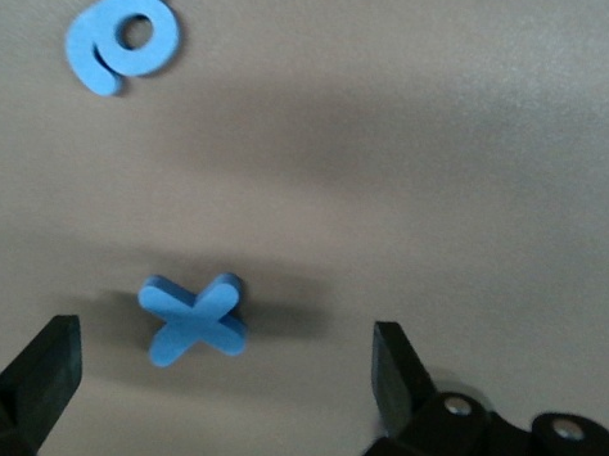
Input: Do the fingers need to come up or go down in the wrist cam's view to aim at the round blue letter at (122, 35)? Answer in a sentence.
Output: Nudge it up.
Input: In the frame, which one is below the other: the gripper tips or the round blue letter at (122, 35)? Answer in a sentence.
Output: The gripper tips appear below the round blue letter at (122, 35) in the frame.
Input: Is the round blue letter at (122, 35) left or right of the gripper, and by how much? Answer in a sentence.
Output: It comes to 30 mm left.
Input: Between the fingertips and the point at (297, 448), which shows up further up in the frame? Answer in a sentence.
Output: In the frame, the fingertips appear further up.
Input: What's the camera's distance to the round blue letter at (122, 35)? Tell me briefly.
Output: Around 149 mm.
